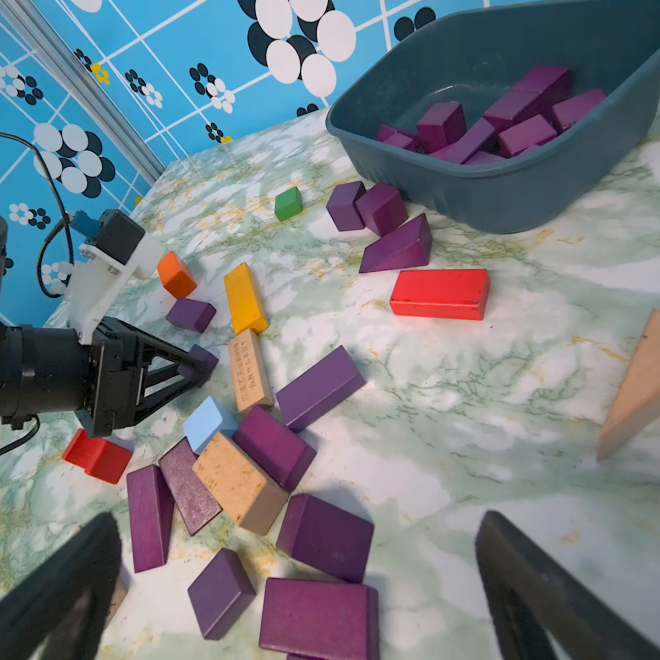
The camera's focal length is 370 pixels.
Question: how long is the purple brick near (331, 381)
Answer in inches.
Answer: Approximately 2.3 in

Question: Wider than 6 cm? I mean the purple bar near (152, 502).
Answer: Nope

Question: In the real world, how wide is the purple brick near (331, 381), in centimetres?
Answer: Approximately 3.0 cm

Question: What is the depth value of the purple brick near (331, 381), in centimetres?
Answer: Approximately 25.0 cm

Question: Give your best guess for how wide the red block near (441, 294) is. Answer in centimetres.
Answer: Approximately 3.2 cm

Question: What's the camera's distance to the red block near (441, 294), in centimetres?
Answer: Approximately 24.5 cm

